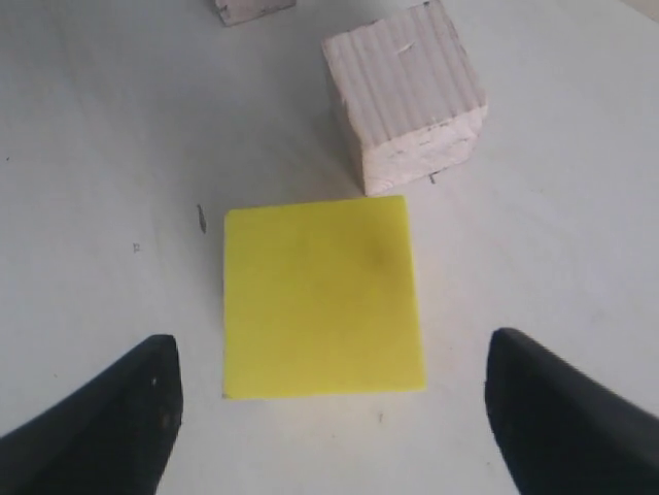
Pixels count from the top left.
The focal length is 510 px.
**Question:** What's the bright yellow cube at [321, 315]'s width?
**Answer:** 5.8cm

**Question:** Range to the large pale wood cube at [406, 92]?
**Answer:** 18.8cm

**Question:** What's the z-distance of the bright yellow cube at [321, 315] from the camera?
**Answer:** 15.4cm

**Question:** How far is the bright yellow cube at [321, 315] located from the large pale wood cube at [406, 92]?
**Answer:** 8.9cm

